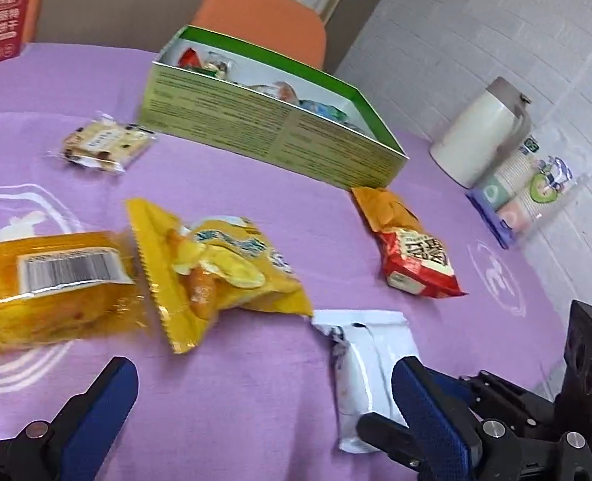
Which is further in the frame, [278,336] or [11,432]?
[278,336]

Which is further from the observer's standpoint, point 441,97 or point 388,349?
point 441,97

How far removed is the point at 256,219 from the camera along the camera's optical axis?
0.267 m

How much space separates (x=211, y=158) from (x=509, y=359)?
1.339 feet

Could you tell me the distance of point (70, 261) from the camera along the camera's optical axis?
0.124 m

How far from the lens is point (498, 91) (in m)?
0.555

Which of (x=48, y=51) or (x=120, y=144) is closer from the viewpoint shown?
(x=120, y=144)

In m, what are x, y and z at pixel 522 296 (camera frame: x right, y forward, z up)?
(0.394, 0.472, -0.086)

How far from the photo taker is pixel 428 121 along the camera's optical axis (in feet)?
2.762

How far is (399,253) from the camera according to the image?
0.289 meters

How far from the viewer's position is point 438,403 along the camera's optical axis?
0.258 ft

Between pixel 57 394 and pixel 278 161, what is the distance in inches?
11.24

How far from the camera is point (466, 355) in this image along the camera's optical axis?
0.287 m

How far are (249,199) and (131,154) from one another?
106 millimetres

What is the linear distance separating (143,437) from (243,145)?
269mm

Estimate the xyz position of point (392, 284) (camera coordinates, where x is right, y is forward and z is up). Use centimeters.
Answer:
(8.7, 28.7, -3.8)

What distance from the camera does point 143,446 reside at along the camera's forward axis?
12.0cm

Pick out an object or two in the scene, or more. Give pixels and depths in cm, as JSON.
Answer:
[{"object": "yellow packet", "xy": [221, 265], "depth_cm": 15.0}, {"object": "round table", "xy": [241, 469], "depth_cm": 13.5}]
